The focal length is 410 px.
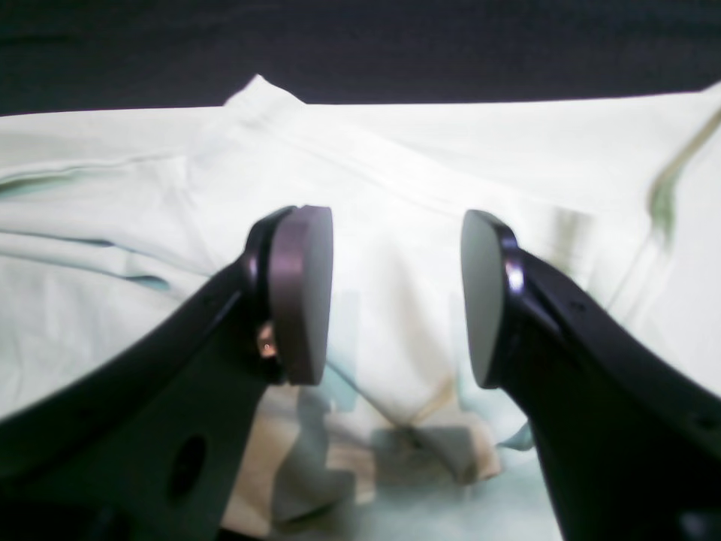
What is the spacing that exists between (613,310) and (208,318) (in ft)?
0.515

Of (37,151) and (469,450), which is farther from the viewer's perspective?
(37,151)

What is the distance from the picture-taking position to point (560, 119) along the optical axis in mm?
178

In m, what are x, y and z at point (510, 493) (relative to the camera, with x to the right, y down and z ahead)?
(0.061, 0.090, 0.162)

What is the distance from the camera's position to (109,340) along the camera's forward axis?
20.3 centimetres

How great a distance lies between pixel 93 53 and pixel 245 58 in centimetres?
8.9

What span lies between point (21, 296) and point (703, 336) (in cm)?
31.2

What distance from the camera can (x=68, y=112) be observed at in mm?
229

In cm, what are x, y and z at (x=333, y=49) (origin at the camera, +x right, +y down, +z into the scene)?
(-1.3, -10.8, 20.3)

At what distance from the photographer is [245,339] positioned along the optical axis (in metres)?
0.086

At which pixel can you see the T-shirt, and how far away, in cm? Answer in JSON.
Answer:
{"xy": [98, 248], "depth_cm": 21.2}

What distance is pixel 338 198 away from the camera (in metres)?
0.193

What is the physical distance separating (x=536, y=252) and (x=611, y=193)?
0.133ft

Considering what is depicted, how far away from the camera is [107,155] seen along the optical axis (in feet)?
0.723

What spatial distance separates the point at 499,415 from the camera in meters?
0.163

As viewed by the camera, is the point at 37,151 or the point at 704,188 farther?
the point at 37,151

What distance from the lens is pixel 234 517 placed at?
0.176 metres
